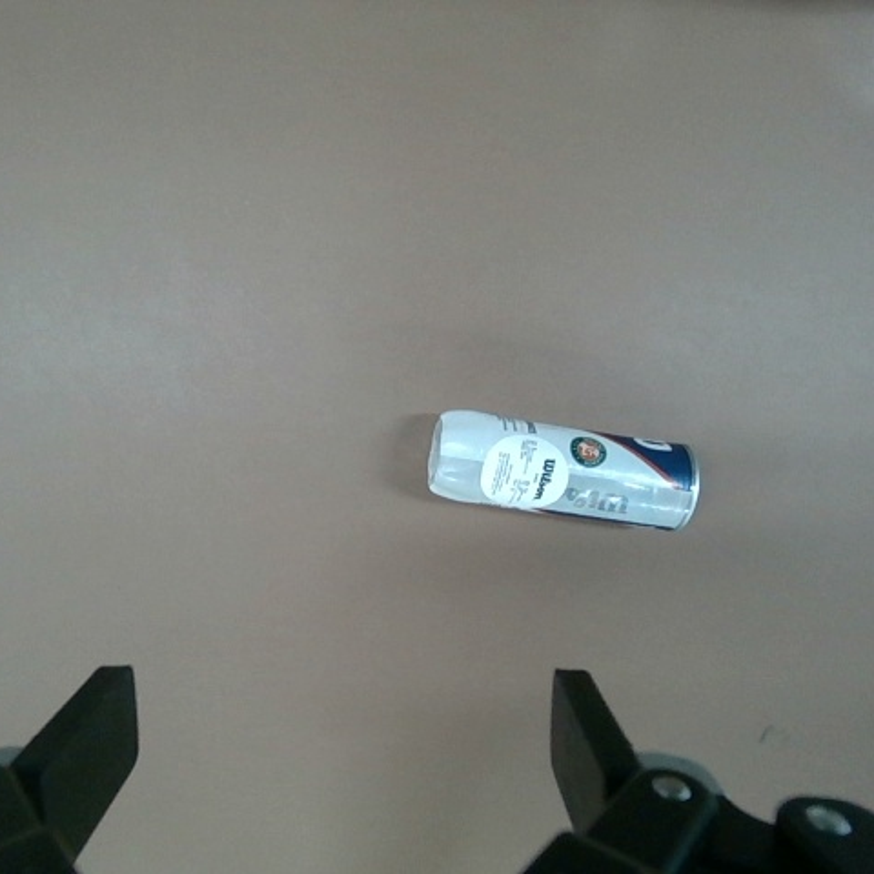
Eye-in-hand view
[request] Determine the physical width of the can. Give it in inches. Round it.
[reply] 3
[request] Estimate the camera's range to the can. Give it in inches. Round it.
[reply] 22
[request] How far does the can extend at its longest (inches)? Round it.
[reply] 9
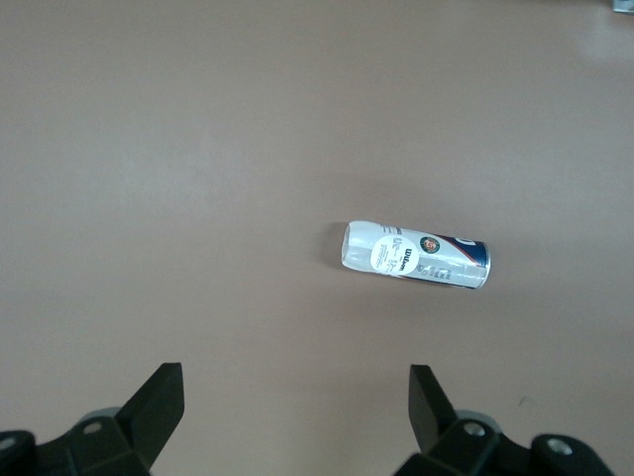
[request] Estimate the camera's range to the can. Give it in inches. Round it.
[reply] 21
